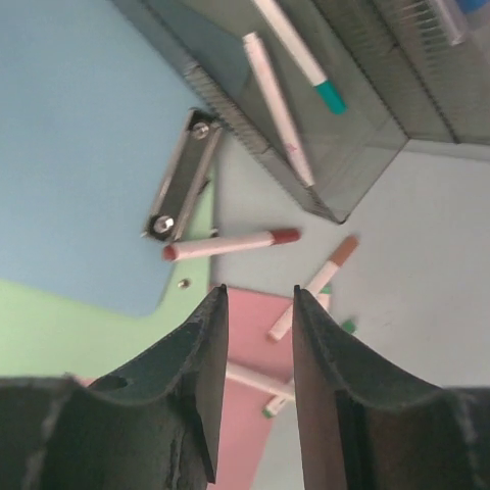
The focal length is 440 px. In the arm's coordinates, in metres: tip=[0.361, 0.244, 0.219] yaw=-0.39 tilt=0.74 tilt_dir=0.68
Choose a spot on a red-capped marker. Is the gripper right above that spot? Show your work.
Red-capped marker: at (181, 250)
Where the gripper would land: (154, 206)
Gap right in the picture: about 0.015 m
Gap up in the picture: about -0.032 m
Picture right, in the arm's axes = (cos(yaw), sin(yaw)) = (cos(-0.39), sin(-0.39)) = (0.925, -0.380)
Picture up, in the arm's axes = (-sin(yaw), cos(yaw)) = (0.380, 0.925)
Move = gap right * picture right + gap up * picture up = 0.015 * (0.925, -0.380) + (-0.032) * (0.380, 0.925) = (0.002, -0.035) m
Goal = tip + move = (0.361, 0.244) + (0.002, -0.035) = (0.363, 0.209) m
Distance to move = sqrt(0.002^2 + (-0.035)^2) = 0.035 m
Lined up (within 0.02 m)? 0.035 >= 0.02, so no
